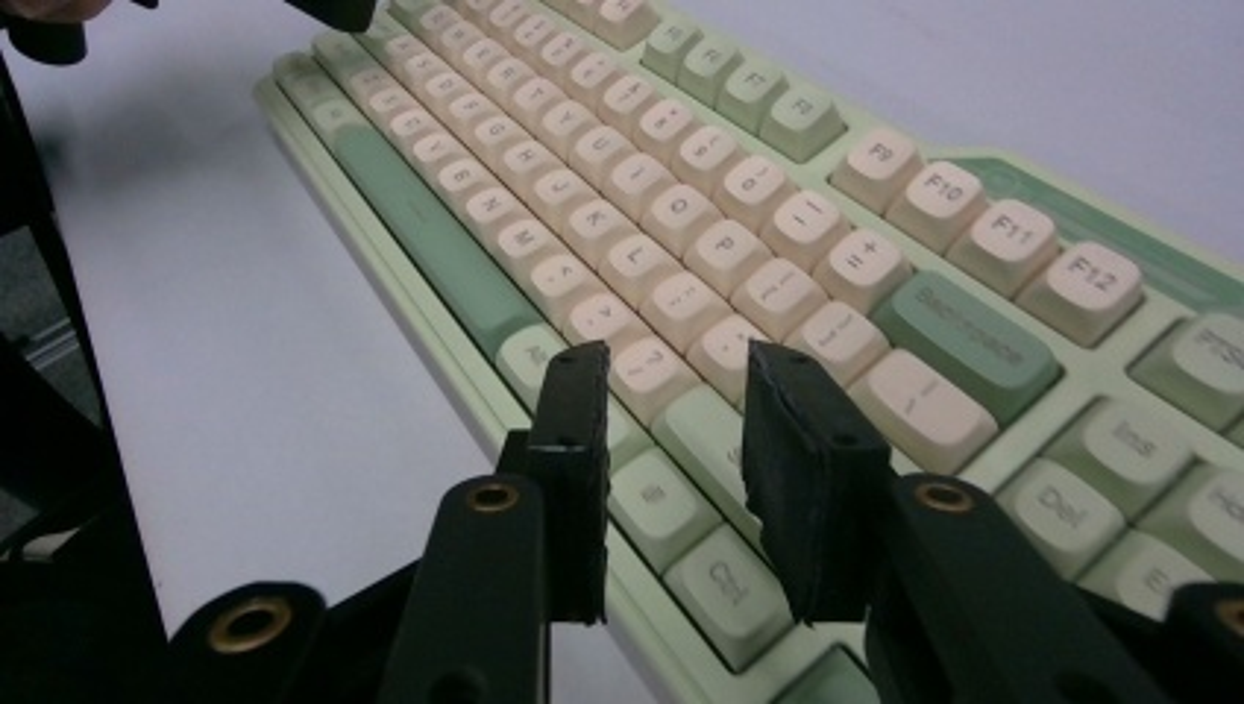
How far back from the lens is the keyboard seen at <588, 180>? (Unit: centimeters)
19.5 centimeters
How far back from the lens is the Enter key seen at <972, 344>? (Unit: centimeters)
13.5 centimeters
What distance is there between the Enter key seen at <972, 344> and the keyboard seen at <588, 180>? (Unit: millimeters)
116 millimeters
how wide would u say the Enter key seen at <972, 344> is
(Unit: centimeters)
1.8 centimeters
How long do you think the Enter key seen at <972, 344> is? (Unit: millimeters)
35 millimeters
